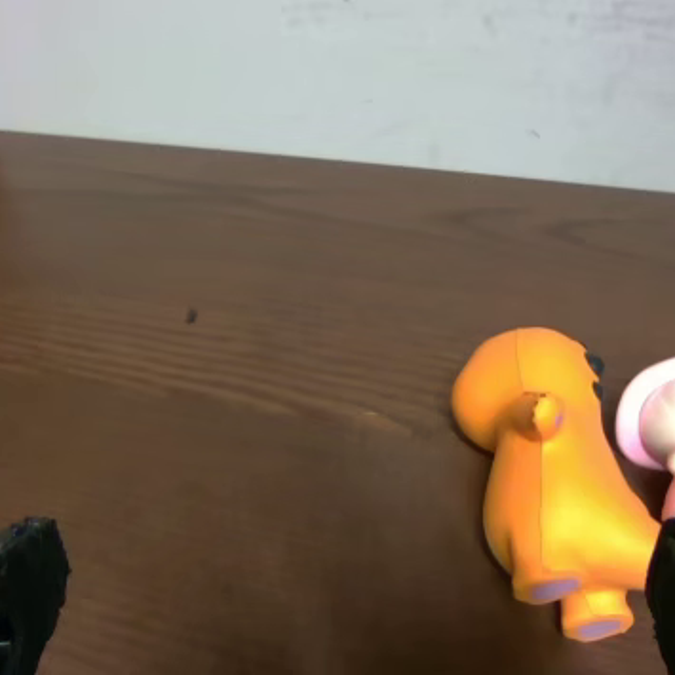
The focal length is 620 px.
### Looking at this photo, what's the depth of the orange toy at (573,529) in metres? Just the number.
0.223

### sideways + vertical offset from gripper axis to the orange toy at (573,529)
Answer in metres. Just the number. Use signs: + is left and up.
(-0.082, -0.089)

